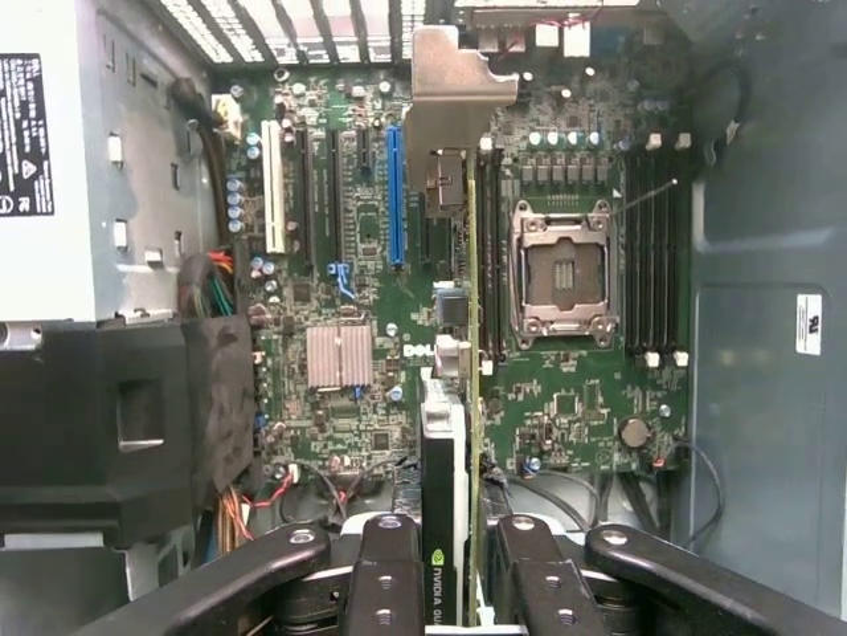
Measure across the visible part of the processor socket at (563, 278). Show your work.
Physical size ≈ 8.4 cm
Edges: (562, 214), (565, 336)
Size in pixels = √((565 − 562)² + (336 − 214)²) = 122 px
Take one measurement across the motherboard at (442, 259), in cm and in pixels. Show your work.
Physical size ≈ 31.0 cm
Edges: (236, 271), (686, 246)
Size in pixels = √((686 − 236)² + (271 − 246)²) = 451 px
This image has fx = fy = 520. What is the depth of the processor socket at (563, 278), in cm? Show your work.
Distance from the camera = focal length × physical size / size in pixels = 520 × 8.4 / 122 = 35.8 cm
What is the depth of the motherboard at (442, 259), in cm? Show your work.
Distance from the camera = focal length × physical size / size in pixels = 520 × 31.0 / 451 = 35.7 cm
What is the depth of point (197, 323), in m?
0.265
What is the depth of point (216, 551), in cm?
30.2
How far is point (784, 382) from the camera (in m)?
0.278
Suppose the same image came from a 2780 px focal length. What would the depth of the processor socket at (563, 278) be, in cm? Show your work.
Distance from the camera = focal length × physical size / size in pixels = 2780 × 8.4 / 122 = 191.4 cm
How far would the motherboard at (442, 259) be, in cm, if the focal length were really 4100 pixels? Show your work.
Distance from the camera = focal length × physical size / size in pixels = 4100 × 31.0 / 451 = 281.8 cm
